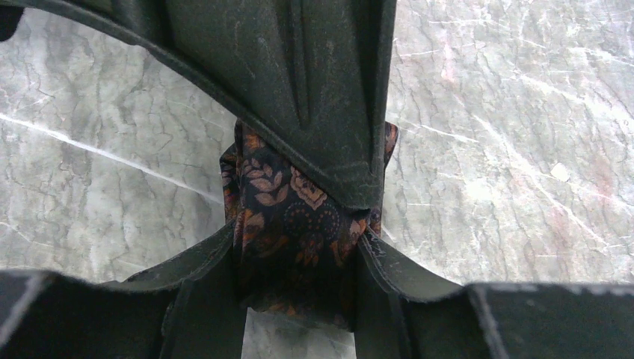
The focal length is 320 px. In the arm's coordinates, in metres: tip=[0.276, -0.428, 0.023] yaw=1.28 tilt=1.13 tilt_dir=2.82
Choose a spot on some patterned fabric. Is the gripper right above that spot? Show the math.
Patterned fabric: pixel (297, 232)
Spot straight below the gripper: (302, 219)
Error right in the picture ≈ -0.002 m
Error up in the picture ≈ -0.009 m
Picture right, in the arm's axes = (cos(yaw), sin(yaw)) = (cos(1.28), sin(1.28)) = (0.287, 0.958)
Picture up, in the arm's axes = (-sin(yaw), cos(yaw)) = (-0.958, 0.287)
Move = error right * picture right + error up * picture up = -0.002 * (0.287, 0.958) + (-0.009) * (-0.958, 0.287) = (0.008, -0.004) m
New position = tip + move = (0.276, -0.428) + (0.008, -0.004) = (0.284, -0.432) m
Distance to move = sqrt(0.008^2 + (-0.004)^2) = 0.009 m
Lined up (within 0.02 m)? 0.009 < 0.02, so yes
